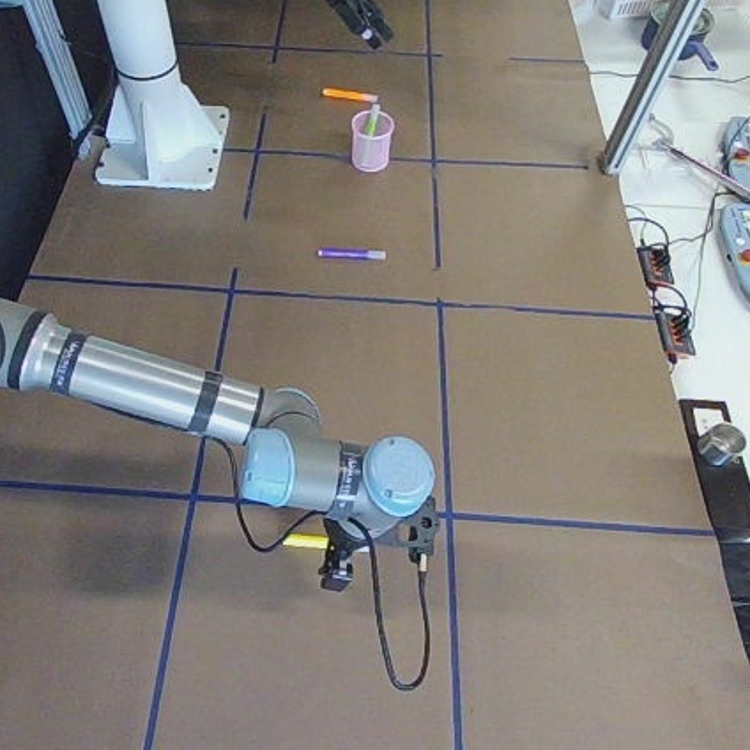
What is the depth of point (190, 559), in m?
0.97
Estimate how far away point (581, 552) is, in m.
0.97
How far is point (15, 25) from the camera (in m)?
1.30
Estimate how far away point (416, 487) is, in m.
0.65
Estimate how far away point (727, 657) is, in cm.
89.3
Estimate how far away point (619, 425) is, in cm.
109.2
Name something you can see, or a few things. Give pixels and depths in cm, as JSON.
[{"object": "black box under cup", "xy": [729, 492], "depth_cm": 106.5}, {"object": "small steel cup", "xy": [719, 446], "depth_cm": 107.8}, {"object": "black wrist cable", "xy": [241, 528], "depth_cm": 100.0}, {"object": "pink mesh pen holder", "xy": [370, 142], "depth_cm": 140.8}, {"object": "long metal rod", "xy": [688, 160], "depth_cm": 159.1}]
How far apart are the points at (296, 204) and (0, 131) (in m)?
0.61
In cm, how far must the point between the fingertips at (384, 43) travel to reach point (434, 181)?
30.7
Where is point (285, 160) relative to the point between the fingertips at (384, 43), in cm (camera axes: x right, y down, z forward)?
-20.3, 18.9, 17.2
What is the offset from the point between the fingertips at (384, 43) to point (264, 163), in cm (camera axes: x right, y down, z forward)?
-25.0, 19.8, 16.7
